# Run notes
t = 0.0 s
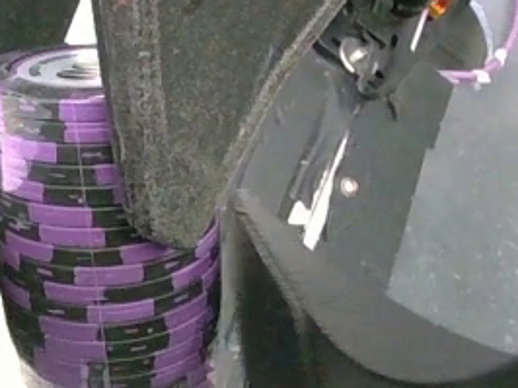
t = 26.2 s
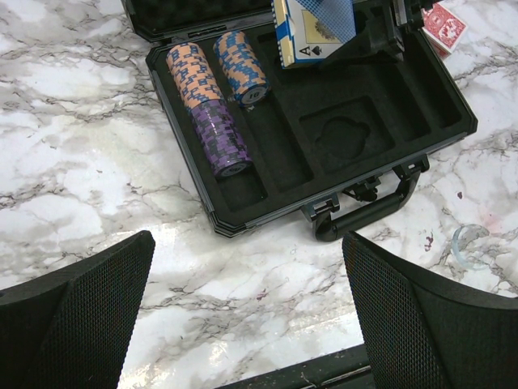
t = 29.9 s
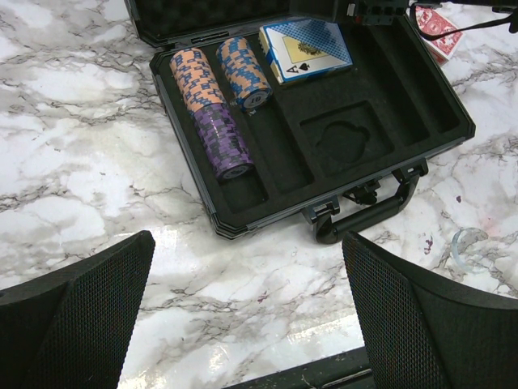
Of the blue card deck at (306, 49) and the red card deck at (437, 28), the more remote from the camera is the red card deck.
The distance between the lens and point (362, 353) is 35.1 centimeters.
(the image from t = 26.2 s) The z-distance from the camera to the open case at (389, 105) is 37.9 centimeters.
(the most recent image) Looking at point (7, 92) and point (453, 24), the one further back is point (453, 24).
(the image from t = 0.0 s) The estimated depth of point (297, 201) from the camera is 47.2 centimeters.
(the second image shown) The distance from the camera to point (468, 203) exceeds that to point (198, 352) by 9.8 centimeters.
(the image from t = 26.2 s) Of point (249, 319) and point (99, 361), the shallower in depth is point (99, 361).
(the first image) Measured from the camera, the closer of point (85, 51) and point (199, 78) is point (199, 78).
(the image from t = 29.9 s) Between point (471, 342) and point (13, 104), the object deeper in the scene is point (13, 104).
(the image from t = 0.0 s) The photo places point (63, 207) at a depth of 11.1 centimeters.
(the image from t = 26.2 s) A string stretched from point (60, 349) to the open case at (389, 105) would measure 39.2 centimeters.
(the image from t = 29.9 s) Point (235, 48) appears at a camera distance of 32.8 centimeters.
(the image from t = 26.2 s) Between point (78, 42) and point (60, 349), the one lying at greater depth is point (78, 42).
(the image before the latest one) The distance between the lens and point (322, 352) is 33.9 centimeters.
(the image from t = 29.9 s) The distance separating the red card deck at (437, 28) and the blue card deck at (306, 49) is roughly 25.4 centimeters.
